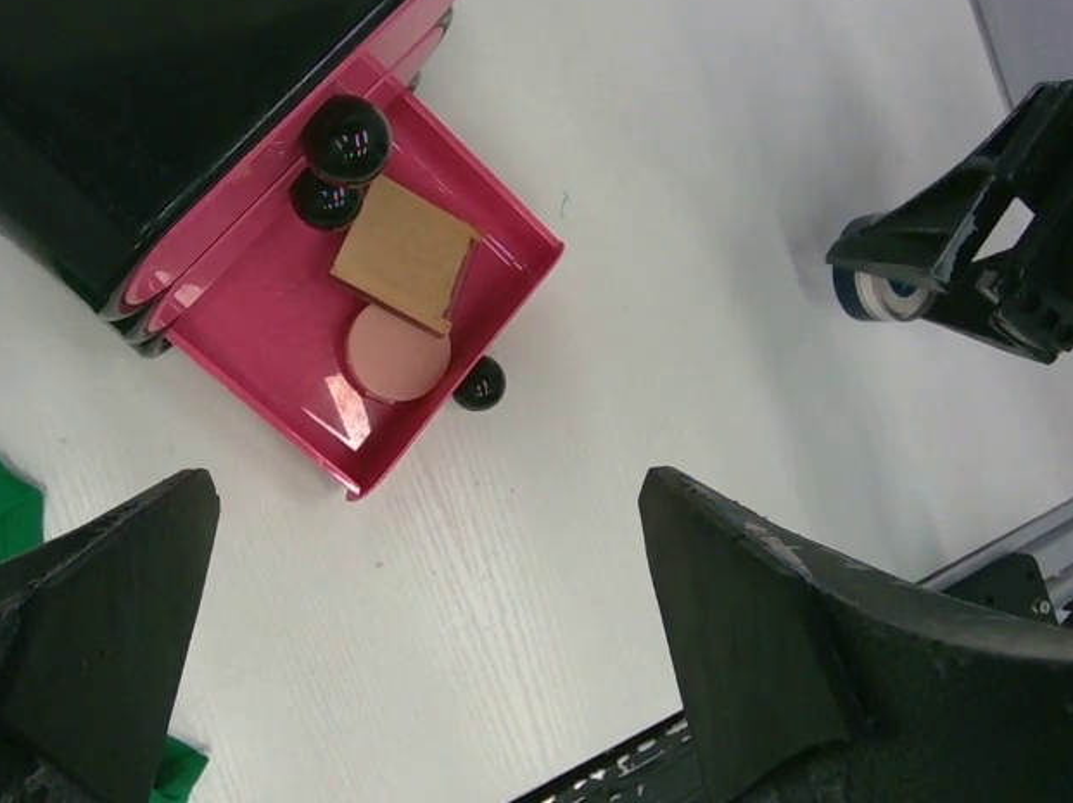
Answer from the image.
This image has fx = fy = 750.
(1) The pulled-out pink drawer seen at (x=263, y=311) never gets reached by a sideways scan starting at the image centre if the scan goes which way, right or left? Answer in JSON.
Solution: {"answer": "right"}
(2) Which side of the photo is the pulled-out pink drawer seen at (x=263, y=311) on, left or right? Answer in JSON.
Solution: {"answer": "left"}
